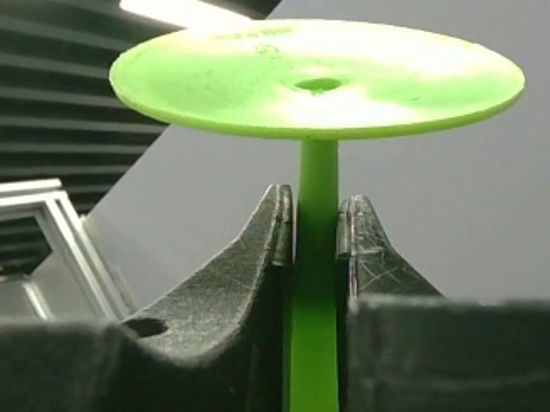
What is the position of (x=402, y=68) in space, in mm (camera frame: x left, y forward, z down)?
(-26, 129, -27)

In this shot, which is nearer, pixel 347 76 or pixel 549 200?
pixel 347 76

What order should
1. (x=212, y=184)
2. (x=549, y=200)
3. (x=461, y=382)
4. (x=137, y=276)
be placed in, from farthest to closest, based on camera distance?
(x=137, y=276), (x=212, y=184), (x=549, y=200), (x=461, y=382)

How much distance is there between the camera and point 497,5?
0.52 meters

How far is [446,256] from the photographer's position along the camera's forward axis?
567 mm

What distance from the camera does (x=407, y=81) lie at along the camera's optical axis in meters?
0.12

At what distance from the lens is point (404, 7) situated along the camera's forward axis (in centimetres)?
57.0

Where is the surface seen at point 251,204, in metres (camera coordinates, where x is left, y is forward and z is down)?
(0.022, 0.682, -0.003)

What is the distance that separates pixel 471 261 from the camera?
1.816 ft

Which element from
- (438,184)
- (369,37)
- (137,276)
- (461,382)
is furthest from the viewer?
(137,276)

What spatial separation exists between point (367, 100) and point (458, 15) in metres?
0.47

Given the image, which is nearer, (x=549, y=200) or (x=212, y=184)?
(x=549, y=200)

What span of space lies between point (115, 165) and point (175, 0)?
3.804ft

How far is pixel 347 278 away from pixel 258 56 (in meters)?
0.06

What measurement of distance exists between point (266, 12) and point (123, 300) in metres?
2.46

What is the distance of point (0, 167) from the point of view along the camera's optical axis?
300.5 centimetres

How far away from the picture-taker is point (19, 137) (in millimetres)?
2919

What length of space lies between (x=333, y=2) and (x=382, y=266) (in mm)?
558

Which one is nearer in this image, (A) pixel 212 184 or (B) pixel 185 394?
(B) pixel 185 394

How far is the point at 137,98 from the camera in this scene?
0.369ft

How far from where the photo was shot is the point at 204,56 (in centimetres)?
13.2

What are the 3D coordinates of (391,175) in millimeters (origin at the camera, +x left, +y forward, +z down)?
(-106, 595, -28)

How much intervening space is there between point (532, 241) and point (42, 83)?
2.51m
